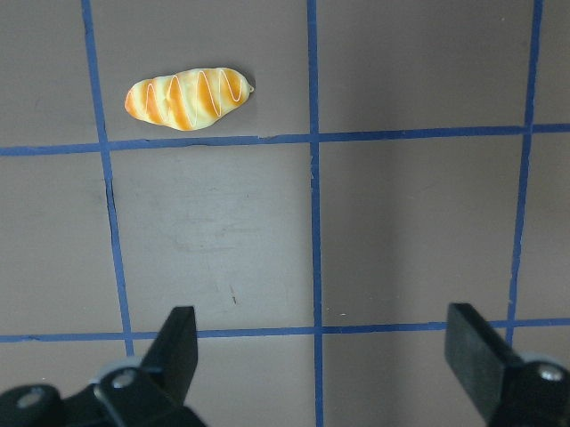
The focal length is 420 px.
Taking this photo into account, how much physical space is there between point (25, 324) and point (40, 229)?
131 mm

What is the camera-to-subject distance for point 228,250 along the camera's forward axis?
19.81 inches

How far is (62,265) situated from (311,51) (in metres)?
0.390

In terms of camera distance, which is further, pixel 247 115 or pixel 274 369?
pixel 274 369

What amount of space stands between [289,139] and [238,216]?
0.359 ft

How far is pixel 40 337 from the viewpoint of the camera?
0.532 meters

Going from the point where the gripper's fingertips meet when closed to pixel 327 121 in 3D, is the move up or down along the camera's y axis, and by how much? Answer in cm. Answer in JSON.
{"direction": "up", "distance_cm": 14.1}

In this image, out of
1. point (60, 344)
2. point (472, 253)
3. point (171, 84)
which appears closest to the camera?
point (171, 84)

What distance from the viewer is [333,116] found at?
18.37 inches

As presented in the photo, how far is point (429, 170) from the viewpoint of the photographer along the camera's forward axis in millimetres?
479

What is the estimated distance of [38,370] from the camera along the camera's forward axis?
0.542 meters

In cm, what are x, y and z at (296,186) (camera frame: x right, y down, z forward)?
(0.4, -3.0, 48.5)

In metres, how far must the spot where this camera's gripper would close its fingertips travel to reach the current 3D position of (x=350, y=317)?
0.379

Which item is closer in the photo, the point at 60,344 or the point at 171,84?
the point at 171,84

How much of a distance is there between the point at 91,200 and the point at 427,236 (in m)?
0.401

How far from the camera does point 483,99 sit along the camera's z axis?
0.460m

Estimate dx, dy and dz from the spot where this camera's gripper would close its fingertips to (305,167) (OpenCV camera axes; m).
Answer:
(0.003, -0.090, 0.320)

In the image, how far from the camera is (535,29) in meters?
0.443

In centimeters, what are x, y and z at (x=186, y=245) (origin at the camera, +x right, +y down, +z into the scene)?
(-12.8, 4.1, 50.2)

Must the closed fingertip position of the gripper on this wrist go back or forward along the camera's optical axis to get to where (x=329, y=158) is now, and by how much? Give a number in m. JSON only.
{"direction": "forward", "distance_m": 0.318}

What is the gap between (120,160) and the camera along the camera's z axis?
479 mm

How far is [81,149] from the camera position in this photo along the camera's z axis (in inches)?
18.78

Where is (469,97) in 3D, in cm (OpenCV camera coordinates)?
(19.6, -12.7, 46.0)

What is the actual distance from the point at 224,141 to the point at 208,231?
109 millimetres

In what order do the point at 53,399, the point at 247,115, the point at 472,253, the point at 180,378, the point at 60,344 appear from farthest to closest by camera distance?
1. the point at 60,344
2. the point at 472,253
3. the point at 247,115
4. the point at 180,378
5. the point at 53,399

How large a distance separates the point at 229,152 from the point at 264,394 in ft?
1.045
